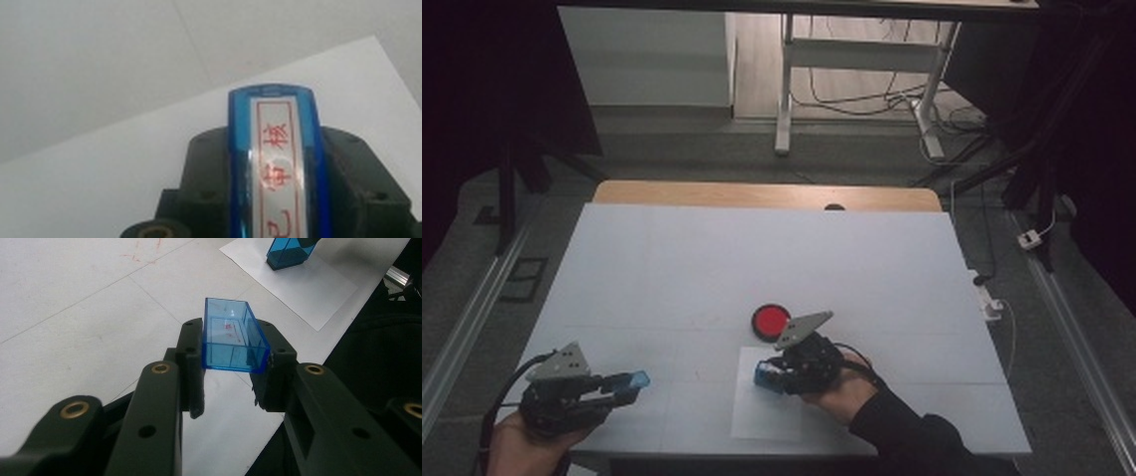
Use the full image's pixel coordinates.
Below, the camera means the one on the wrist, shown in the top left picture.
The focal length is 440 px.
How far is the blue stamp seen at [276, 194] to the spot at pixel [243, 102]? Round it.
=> 2 cm
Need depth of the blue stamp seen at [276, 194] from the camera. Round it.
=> 8 cm
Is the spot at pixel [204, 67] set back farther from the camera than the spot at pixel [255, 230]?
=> Yes
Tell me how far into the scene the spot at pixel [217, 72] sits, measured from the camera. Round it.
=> 16 cm
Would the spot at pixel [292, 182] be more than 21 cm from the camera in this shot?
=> No
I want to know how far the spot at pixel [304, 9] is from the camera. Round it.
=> 17 cm
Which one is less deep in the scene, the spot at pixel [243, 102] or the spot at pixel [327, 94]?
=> The spot at pixel [243, 102]
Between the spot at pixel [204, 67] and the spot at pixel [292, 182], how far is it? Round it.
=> 9 cm
